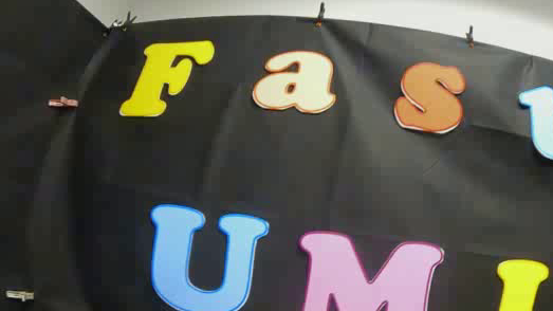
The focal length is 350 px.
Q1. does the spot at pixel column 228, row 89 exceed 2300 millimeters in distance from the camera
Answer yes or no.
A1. no

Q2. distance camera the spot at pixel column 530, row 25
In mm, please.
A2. 1210 millimeters

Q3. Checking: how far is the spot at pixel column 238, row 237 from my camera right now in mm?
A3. 889 millimeters

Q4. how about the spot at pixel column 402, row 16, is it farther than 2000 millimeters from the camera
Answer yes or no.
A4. no

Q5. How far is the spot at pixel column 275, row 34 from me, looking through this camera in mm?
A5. 1180 millimeters

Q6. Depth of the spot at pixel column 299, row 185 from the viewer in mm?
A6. 921 millimeters

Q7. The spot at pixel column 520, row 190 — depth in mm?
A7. 786 millimeters

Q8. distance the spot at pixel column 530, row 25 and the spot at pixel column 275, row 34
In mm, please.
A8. 1171 millimeters

